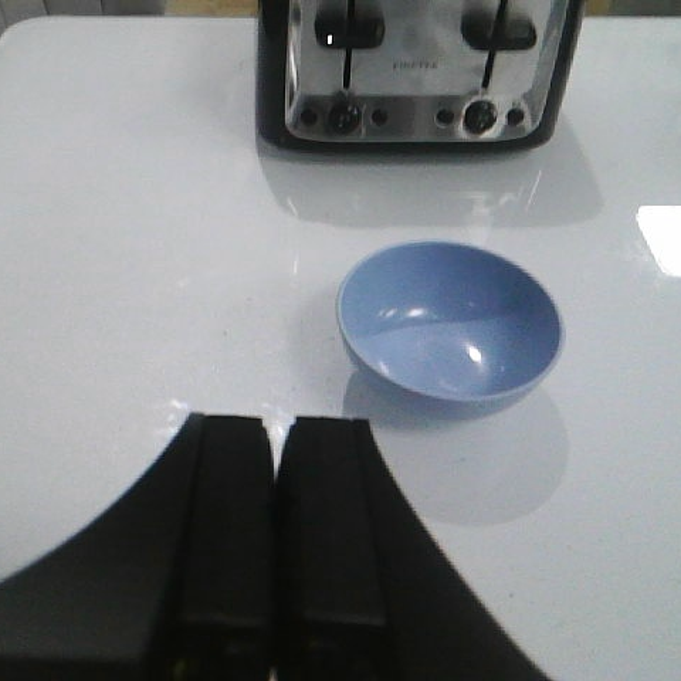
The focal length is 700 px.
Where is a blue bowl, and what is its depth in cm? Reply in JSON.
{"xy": [446, 319], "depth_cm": 48.0}
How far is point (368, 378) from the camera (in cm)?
40.8
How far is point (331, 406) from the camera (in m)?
0.44
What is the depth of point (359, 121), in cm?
59.5
